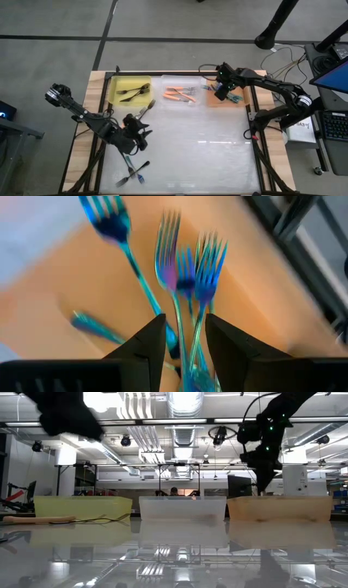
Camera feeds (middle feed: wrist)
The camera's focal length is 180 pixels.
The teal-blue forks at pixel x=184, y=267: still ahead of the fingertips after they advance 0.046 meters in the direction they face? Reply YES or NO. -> YES
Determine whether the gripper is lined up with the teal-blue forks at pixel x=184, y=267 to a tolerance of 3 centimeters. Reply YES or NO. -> YES
